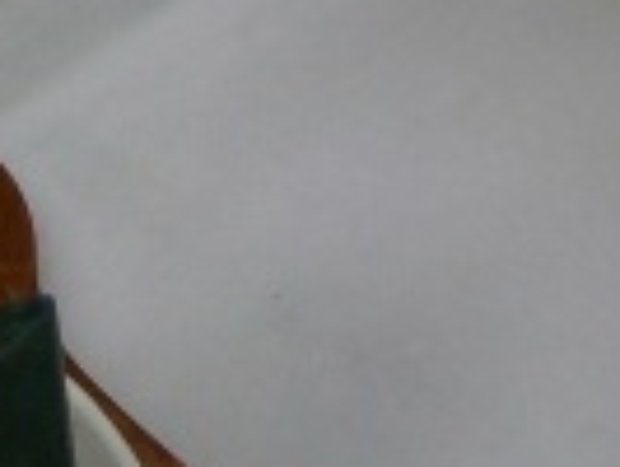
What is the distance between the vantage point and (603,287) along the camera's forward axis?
0.174 metres

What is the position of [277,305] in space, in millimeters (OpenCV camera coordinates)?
(-5, 12, 170)

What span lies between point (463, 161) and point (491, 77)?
27 millimetres

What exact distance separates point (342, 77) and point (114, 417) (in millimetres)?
93

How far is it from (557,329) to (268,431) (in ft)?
0.170

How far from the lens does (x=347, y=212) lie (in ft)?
0.604

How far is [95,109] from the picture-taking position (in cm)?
19.9

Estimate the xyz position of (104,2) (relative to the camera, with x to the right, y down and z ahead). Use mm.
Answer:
(-41, -48, 221)

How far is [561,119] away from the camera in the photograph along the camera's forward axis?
0.667ft

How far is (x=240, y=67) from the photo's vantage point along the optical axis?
8.24 inches

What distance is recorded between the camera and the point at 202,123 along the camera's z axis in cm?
19.8

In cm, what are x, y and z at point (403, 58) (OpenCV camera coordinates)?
(2.0, -3.7, 21.3)

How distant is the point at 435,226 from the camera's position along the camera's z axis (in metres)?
0.182

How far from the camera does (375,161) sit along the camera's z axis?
19.3 cm

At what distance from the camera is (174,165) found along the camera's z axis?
190mm
